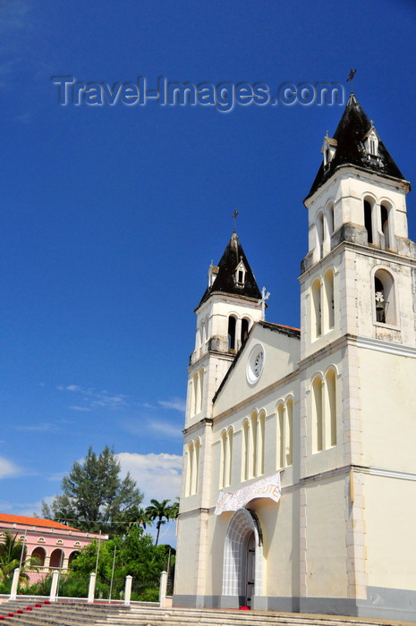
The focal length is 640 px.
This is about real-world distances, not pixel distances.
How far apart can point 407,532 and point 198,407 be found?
1703 centimetres

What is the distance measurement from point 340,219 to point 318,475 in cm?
928

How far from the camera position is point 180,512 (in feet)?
110

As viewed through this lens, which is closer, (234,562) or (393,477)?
(393,477)

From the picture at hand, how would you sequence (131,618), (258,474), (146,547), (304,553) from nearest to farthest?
(131,618) < (304,553) < (258,474) < (146,547)

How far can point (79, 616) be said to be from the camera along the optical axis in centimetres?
2183

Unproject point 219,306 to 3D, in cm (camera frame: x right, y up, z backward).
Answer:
(65, 38, -3575)

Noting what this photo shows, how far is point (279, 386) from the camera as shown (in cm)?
2600

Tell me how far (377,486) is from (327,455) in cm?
200

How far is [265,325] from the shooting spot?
28.8 m

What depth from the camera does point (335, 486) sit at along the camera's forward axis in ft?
66.0

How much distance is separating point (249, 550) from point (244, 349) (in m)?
9.19

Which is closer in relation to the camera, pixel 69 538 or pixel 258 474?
pixel 258 474

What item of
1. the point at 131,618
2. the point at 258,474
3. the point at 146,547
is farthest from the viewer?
the point at 146,547

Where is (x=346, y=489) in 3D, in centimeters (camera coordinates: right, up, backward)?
(423, -539, -1942)

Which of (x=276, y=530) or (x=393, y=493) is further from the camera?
(x=276, y=530)

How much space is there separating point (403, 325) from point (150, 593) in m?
30.6

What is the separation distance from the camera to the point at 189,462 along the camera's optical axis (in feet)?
112

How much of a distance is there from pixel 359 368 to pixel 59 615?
14404 mm

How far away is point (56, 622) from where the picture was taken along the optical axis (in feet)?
68.3

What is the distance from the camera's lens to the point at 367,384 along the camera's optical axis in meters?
20.7

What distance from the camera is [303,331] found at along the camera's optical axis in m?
24.1

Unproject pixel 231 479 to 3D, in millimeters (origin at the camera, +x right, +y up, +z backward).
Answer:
(1063, -7626, -29109)
